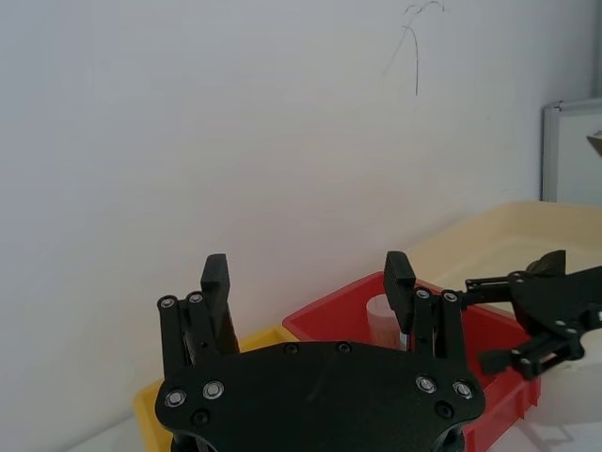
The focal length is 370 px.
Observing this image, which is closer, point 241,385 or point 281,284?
point 241,385

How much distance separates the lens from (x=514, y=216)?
70.3 centimetres

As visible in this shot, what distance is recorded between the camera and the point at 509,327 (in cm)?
38.1

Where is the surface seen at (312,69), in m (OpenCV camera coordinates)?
(0.016, -0.227, 0.522)

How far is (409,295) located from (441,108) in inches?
24.61

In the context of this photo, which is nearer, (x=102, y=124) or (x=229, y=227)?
(x=102, y=124)

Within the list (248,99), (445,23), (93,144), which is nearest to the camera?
(93,144)

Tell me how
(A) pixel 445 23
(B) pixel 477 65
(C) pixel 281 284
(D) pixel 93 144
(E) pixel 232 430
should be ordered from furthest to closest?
(B) pixel 477 65
(A) pixel 445 23
(C) pixel 281 284
(D) pixel 93 144
(E) pixel 232 430

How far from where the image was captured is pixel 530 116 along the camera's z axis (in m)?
0.856

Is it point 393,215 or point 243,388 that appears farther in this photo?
point 393,215

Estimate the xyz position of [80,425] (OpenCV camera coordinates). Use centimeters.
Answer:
(-25.9, 22.8, 43.0)

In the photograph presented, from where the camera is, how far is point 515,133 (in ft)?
2.733

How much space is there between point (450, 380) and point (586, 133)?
0.989 metres

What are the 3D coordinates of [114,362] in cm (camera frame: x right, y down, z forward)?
(-22.4, 15.8, 44.0)

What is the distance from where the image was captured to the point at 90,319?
0.419m

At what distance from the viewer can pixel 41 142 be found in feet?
1.207

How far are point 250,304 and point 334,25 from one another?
1.366 ft

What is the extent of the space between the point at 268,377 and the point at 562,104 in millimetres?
1028

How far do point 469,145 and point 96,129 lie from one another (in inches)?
26.22

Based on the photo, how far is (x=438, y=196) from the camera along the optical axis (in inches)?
28.32

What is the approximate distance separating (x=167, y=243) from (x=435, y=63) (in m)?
0.545

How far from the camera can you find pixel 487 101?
0.756m

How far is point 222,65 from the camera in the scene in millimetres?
452
